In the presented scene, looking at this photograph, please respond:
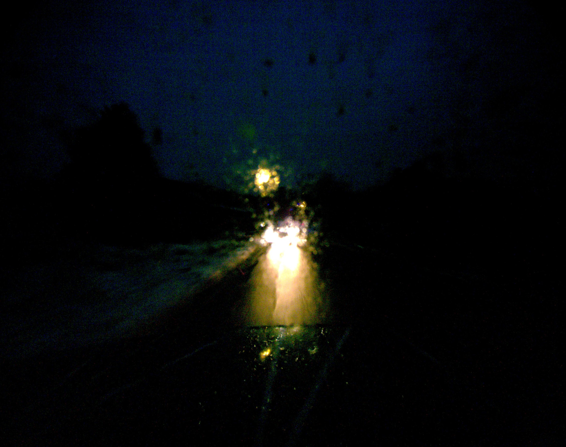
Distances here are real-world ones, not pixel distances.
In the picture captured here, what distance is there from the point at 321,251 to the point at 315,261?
347 cm

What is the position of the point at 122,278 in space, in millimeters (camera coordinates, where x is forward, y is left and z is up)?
(6799, 5539, -1789)

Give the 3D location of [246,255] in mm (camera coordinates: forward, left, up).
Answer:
(10370, 1960, -1536)

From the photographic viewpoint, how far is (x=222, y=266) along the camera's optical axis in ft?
25.8

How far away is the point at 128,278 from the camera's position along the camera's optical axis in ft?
22.4

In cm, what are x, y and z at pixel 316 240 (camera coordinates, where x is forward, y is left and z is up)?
(2154, -356, -163)

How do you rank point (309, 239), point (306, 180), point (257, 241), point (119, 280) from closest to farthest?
point (119, 280), point (257, 241), point (309, 239), point (306, 180)

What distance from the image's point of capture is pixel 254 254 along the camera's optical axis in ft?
35.9

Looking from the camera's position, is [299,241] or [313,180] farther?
[313,180]

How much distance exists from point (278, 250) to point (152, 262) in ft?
21.9

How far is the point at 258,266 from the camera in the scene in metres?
7.93

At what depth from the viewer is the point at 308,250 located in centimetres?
1344

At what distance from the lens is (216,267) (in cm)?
803

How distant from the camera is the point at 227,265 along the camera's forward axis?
8036mm

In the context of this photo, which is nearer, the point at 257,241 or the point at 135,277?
the point at 135,277

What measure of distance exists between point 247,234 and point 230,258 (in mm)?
16675

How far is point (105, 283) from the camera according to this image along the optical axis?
6155 millimetres

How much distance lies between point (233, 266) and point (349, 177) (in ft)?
90.5

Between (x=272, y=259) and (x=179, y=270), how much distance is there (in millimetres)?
3981

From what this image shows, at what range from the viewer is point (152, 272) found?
7.67 m

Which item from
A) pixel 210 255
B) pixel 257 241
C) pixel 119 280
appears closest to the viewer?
pixel 119 280

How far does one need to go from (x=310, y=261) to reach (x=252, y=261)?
2.68 metres

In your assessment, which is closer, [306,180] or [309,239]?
[309,239]
